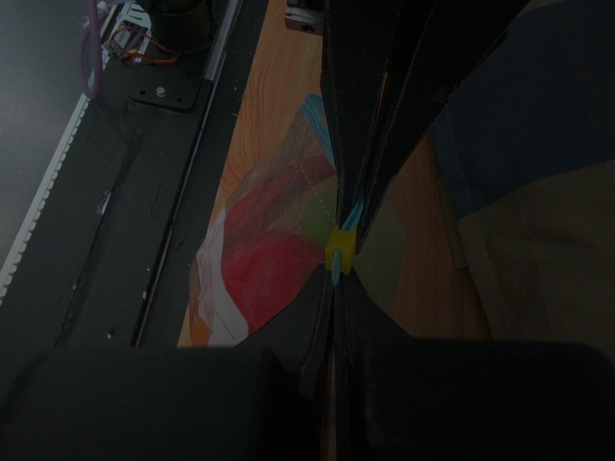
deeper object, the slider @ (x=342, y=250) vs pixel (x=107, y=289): pixel (x=107, y=289)
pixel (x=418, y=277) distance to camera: 425 mm
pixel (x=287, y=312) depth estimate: 102 mm
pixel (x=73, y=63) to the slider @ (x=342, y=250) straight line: 477 mm
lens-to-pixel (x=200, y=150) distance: 464 mm
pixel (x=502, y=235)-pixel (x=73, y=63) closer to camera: pixel (x=502, y=235)
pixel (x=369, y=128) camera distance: 131 mm
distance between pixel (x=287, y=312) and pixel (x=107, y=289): 342 mm
